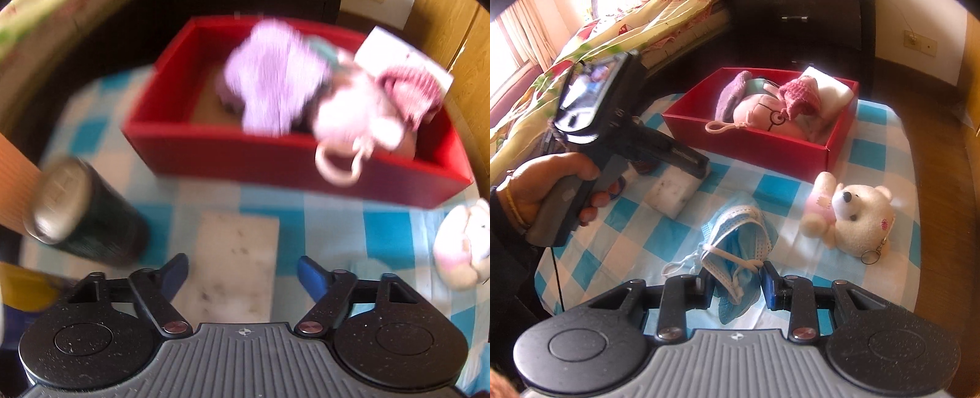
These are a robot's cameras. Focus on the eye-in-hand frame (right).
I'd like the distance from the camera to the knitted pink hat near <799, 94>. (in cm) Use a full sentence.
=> The range from the camera to the knitted pink hat near <799, 94> is 23.8cm.
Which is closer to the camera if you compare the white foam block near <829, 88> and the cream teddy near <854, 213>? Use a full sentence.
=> Of the white foam block near <829, 88> and the cream teddy near <854, 213>, the lower depth value goes to the cream teddy.
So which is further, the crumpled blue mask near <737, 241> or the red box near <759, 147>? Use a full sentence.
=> In this photo, of the crumpled blue mask near <737, 241> and the red box near <759, 147>, the more distant one is the red box.
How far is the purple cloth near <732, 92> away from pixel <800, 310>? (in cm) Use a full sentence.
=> The purple cloth near <732, 92> and pixel <800, 310> sit about 31.1cm from each other.
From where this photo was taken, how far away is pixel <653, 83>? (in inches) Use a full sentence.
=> The depth of pixel <653, 83> is 21.1in.
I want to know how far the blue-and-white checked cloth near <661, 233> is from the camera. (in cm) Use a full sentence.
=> Looking through the camera, the blue-and-white checked cloth near <661, 233> is about 29.9cm away.
